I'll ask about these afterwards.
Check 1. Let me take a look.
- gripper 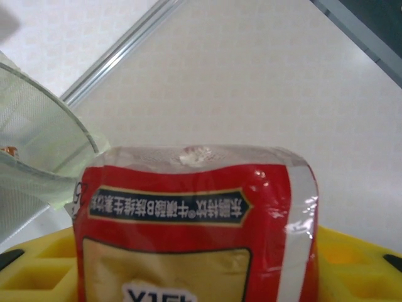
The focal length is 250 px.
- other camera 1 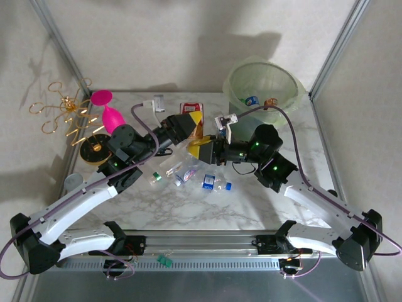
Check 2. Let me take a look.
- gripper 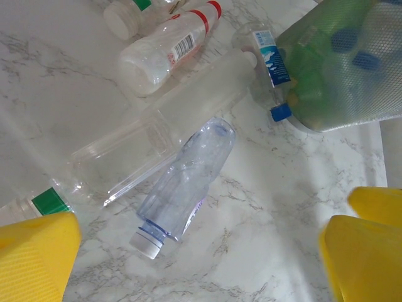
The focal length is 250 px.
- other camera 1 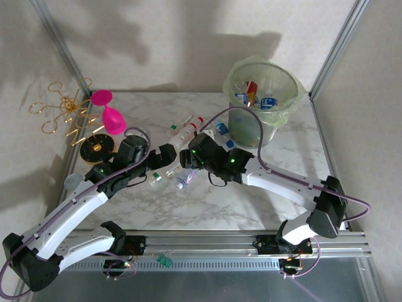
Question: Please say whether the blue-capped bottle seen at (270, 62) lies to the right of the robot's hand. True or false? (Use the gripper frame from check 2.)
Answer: true

